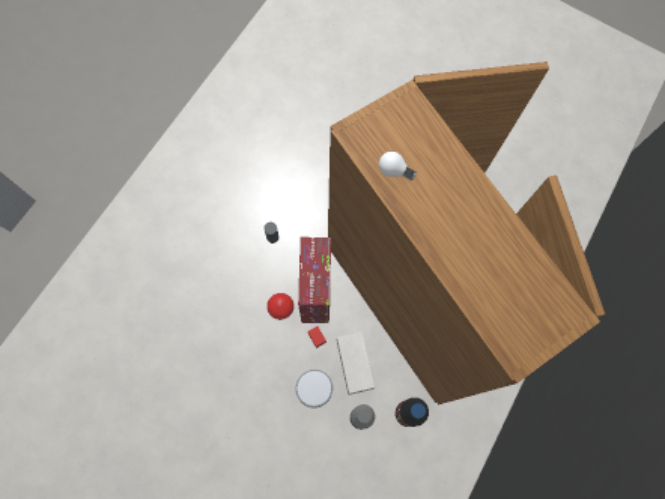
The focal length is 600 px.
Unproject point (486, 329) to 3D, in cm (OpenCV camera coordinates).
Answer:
(22.0, 11.5, 84.1)

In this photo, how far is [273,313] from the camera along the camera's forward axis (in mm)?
1404

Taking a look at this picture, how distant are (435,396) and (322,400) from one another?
0.256 metres

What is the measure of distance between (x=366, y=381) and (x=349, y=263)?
26.8 cm

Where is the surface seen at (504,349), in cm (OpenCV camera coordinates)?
(24.4, 14.2, 83.3)

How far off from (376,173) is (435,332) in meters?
0.315

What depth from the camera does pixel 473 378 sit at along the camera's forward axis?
38.94 inches

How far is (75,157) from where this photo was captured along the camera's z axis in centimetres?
243.0

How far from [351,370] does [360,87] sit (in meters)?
0.771

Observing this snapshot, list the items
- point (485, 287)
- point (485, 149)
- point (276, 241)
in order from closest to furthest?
point (485, 287)
point (485, 149)
point (276, 241)

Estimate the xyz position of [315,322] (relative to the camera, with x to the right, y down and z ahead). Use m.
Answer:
(-0.041, 0.174, 1.436)

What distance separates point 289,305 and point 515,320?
668 millimetres

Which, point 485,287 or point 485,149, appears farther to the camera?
point 485,149

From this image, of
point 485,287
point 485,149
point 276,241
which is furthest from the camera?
point 276,241

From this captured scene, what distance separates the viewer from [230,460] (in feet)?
4.438

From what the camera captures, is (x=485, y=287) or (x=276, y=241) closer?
(x=485, y=287)

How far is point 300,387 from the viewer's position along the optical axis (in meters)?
1.368

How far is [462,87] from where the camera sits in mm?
994

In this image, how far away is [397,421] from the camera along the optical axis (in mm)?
1375

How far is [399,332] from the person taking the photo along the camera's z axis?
131.3 centimetres

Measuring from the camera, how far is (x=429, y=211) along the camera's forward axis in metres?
0.894

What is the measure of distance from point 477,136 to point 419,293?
0.376 metres
